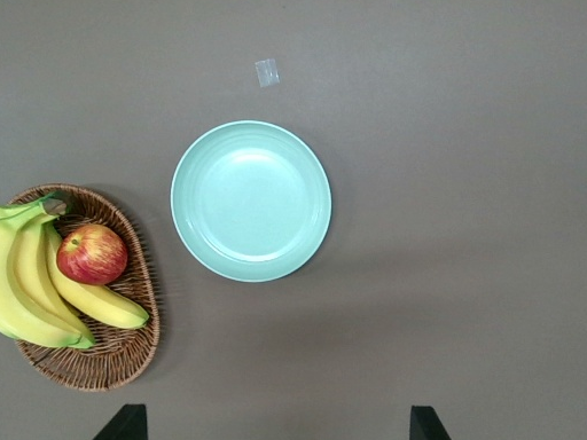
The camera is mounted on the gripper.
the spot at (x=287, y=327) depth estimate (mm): 591
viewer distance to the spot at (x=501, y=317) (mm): 564
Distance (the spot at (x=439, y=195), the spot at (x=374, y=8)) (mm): 233
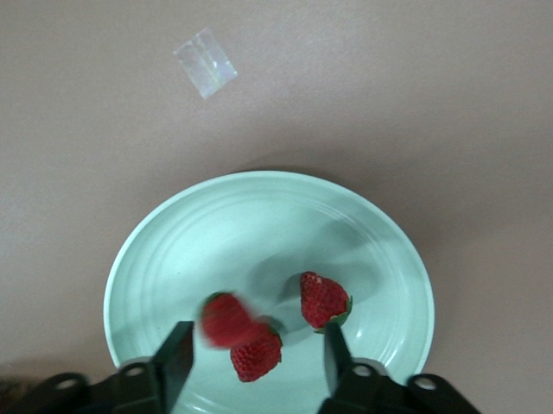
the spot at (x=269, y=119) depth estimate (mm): 193
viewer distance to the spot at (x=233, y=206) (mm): 198
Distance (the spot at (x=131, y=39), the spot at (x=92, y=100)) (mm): 41
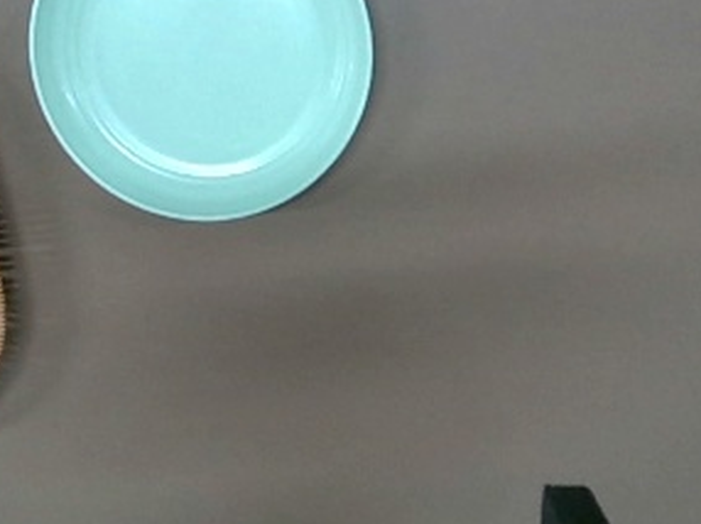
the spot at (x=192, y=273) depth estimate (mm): 598
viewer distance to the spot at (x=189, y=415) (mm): 629
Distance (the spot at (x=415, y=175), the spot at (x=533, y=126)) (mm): 76
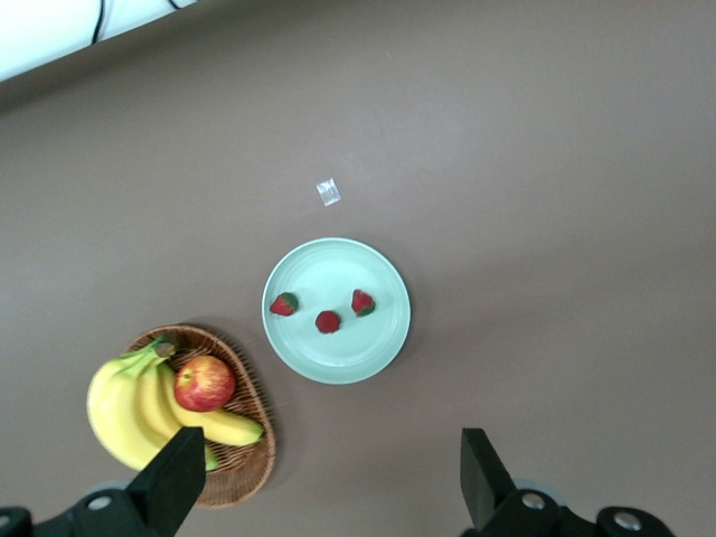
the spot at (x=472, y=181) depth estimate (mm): 556
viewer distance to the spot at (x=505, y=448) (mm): 604
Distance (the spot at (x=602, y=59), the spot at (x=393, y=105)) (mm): 257
